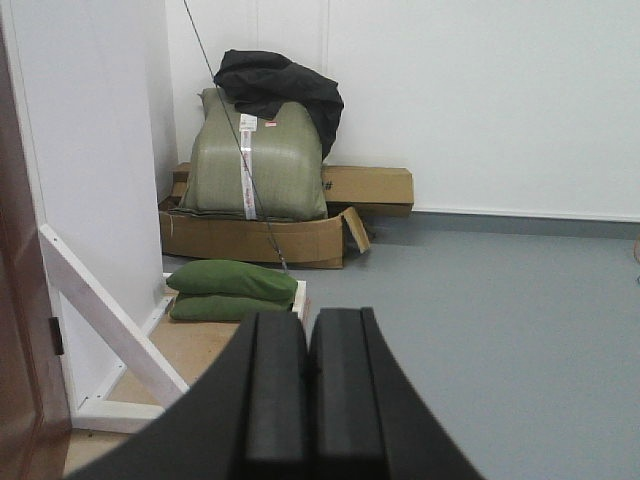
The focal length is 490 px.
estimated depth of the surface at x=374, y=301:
200cm
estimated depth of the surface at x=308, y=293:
206cm
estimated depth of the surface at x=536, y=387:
153cm
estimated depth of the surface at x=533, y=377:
158cm
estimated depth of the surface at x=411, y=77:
246cm
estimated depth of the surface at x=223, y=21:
245cm
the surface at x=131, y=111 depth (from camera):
157cm
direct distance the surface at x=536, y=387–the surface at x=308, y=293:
90cm
